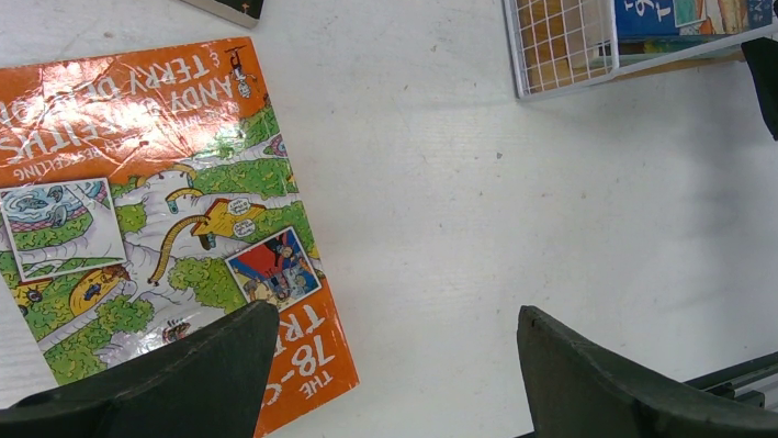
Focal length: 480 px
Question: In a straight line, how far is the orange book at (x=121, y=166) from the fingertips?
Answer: Estimated at 14.8 cm.

